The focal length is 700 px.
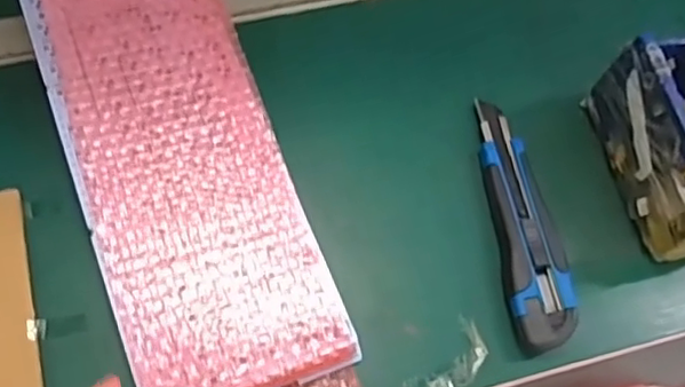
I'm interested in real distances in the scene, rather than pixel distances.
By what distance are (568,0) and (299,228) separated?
30.5 centimetres

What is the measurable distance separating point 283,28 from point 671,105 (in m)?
0.28

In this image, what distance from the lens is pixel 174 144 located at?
441mm

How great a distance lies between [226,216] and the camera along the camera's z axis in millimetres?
428

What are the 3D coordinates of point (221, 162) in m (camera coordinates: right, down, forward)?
(-0.077, -0.020, 0.440)

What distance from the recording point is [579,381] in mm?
1189

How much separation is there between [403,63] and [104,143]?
25.4cm

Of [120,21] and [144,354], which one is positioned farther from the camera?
[120,21]

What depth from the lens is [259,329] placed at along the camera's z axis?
1.318 ft

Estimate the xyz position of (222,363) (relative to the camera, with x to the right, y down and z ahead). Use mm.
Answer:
(-68, 96, 392)

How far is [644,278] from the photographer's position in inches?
18.76

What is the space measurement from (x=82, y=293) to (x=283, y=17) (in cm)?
25.6

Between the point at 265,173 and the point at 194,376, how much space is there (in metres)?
0.13

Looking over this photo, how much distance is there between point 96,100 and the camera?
1.479ft

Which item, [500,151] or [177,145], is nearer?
[177,145]

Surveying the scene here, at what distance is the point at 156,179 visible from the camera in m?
0.43

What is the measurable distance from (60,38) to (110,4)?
44 mm

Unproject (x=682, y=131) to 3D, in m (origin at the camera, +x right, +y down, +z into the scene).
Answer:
(0.205, -0.038, 0.435)

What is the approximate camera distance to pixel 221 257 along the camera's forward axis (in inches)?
16.41

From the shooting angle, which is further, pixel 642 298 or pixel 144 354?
pixel 642 298

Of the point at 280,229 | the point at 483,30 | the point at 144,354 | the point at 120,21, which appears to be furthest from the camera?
the point at 483,30

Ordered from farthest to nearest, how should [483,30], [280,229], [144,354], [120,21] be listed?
1. [483,30]
2. [120,21]
3. [280,229]
4. [144,354]

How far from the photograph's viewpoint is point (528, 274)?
1.453 feet
